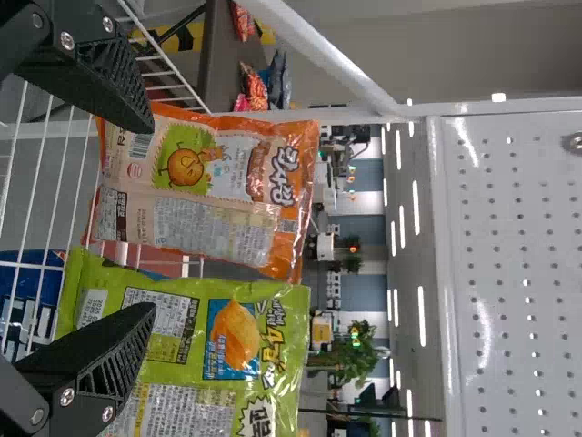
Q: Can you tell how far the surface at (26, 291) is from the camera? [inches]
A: 13.4 inches.
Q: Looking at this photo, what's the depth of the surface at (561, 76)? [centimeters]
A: 207.5 centimeters.
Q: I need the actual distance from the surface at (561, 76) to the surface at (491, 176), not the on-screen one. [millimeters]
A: They're about 2322 millimeters apart.
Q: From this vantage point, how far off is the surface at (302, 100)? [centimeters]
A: Roughly 237.2 centimeters.
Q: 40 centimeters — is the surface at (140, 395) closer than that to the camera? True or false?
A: True
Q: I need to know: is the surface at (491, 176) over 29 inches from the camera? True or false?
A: False
